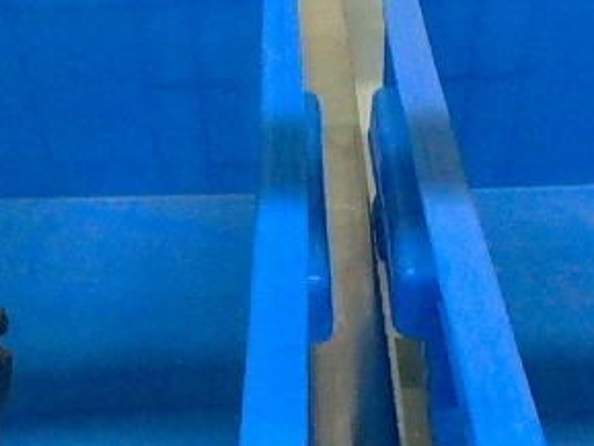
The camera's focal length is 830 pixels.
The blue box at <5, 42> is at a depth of 40.9 cm.
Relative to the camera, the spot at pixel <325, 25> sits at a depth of 62.0 cm.
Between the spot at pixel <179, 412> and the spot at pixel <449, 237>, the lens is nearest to the spot at pixel <449, 237>.
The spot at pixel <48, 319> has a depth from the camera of 42.6 cm.
